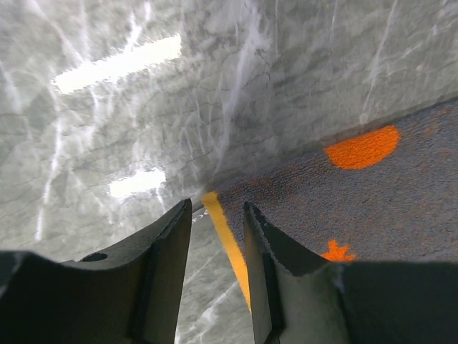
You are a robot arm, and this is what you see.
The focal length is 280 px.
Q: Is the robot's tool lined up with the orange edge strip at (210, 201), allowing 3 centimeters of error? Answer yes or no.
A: yes
